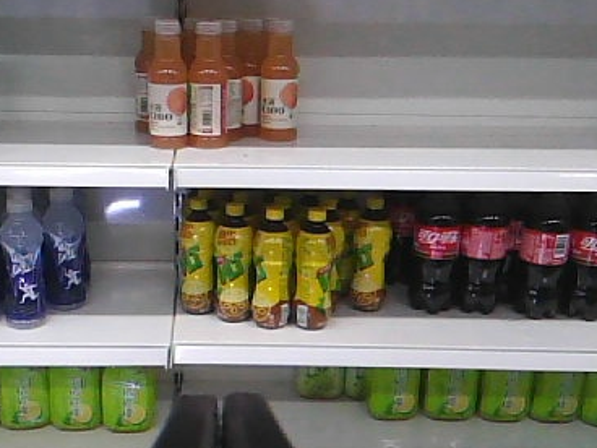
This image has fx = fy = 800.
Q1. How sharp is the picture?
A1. Slightly soft and grainy.

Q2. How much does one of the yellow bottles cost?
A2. I can't tell the price of the yellow bottles from this photo.

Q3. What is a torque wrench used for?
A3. It is used to tighten a bolt or nut to a set amount of torque.

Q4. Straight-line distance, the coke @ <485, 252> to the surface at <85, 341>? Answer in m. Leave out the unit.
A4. 0.6

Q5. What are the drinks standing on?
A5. They are standing on white shelves, like those in a shop display.

